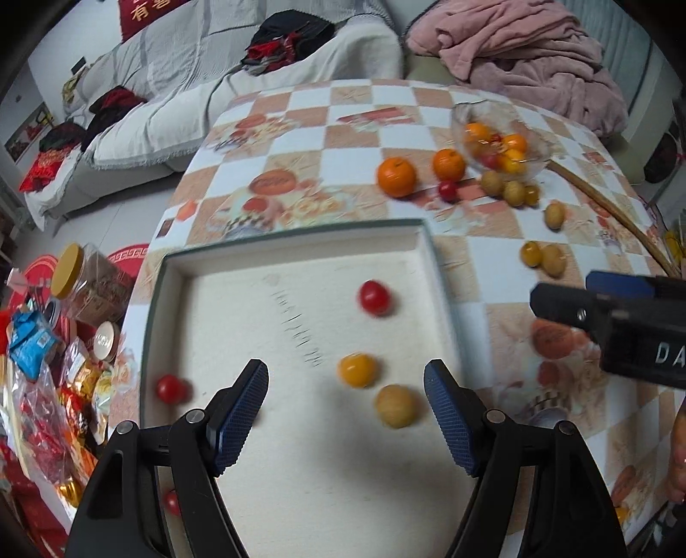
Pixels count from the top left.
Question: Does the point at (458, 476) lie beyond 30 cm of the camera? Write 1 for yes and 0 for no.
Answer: 0

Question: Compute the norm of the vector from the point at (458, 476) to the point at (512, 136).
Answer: Roughly 35.0 cm in a straight line.

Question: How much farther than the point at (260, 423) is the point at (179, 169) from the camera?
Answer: It's 76.7 cm farther away.

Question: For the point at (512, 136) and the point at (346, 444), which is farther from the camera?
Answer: The more distant is the point at (512, 136).

